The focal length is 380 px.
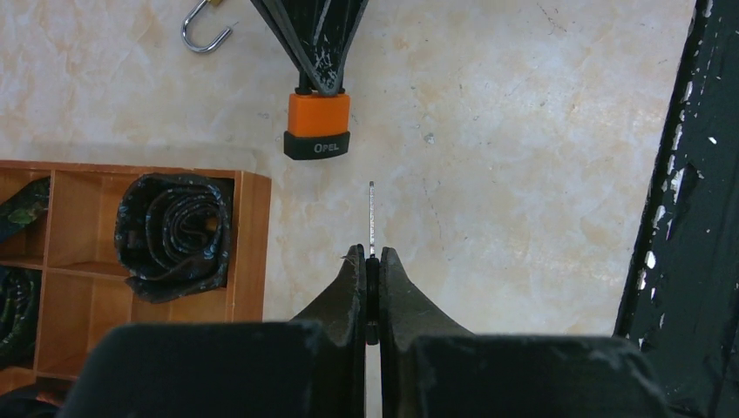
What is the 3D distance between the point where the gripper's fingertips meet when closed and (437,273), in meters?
0.160

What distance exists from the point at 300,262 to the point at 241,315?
0.202ft

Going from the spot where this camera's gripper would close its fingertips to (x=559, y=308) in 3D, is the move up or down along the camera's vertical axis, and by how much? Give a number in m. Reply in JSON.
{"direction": "down", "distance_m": 0.056}

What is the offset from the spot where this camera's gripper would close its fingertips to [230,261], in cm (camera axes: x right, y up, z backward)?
(-10.7, -1.9, -12.7)

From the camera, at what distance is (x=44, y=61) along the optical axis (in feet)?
1.235

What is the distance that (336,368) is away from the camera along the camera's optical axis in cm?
4.6

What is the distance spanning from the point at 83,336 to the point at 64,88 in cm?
24.3

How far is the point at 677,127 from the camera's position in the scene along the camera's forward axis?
27.0 cm

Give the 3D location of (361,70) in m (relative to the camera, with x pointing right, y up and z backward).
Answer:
(-0.012, 0.117, -0.316)

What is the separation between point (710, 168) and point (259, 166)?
0.346 m

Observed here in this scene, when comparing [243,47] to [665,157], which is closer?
[665,157]

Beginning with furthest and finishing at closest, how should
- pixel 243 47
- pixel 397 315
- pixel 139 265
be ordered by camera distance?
1. pixel 243 47
2. pixel 139 265
3. pixel 397 315

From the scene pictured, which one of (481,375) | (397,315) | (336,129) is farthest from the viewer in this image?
(336,129)

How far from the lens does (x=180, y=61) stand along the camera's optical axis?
1.141 ft

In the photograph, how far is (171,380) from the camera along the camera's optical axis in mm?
31

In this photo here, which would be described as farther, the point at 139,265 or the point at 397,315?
the point at 139,265

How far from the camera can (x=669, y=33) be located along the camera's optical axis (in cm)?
27.5

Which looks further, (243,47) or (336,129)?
(243,47)

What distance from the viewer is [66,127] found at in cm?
36.8

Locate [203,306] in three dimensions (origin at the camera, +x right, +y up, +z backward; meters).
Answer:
(-0.151, -0.086, -0.328)

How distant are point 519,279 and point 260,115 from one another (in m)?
0.256

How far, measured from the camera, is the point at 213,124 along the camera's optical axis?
33.9 centimetres

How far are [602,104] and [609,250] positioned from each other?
10.9cm

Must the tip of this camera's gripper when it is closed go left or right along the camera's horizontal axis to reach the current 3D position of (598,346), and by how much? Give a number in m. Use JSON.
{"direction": "right", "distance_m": 0.020}

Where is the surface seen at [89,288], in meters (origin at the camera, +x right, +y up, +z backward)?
(-0.265, -0.074, -0.345)

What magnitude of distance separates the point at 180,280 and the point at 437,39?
0.272m

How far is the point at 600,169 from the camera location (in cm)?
28.0
